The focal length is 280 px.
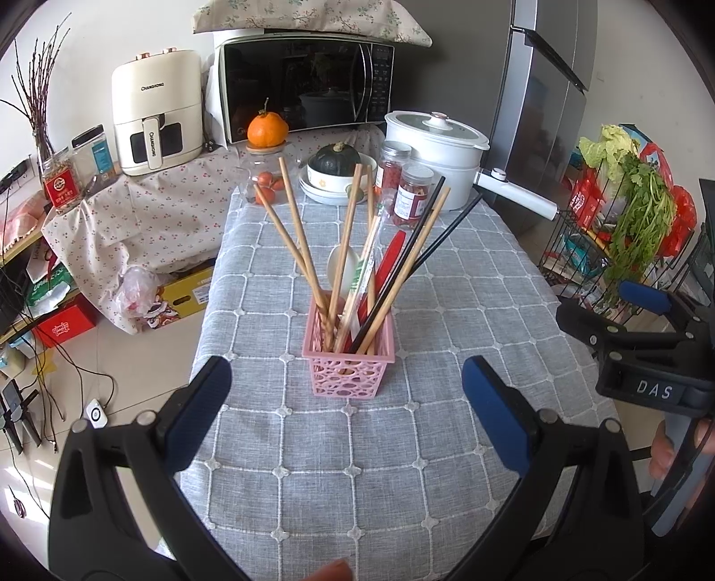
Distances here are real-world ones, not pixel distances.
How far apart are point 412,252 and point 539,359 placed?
0.281 meters

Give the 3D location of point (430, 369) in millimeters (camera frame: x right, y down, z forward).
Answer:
(105, 109, 315)

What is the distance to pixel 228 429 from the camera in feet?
0.806

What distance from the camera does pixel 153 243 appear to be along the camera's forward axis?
563mm

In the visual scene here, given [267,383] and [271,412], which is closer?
[271,412]

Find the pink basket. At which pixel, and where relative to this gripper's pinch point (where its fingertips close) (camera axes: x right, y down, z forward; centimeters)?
(349, 358), offset (0.3, 2.8, 8.9)

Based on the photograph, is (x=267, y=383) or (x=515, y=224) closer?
(x=267, y=383)

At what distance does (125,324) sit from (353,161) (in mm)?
738

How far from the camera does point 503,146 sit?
58.7 cm

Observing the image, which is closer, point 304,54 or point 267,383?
point 267,383

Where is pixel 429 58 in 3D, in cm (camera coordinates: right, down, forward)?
(26.4, -70.1, 62.3)

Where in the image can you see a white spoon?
(332,266)

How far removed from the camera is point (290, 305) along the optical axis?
377 millimetres

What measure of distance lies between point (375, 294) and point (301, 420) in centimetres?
15.6

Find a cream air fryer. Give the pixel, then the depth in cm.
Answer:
(157, 112), 40.4 cm

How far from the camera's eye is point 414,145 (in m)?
0.468

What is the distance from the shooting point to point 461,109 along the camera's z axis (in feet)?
2.098

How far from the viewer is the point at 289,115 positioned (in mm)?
556

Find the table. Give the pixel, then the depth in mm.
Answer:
(447, 447), 243 mm

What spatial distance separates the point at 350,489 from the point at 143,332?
0.754 meters

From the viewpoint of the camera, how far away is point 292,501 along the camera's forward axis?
0.197 metres
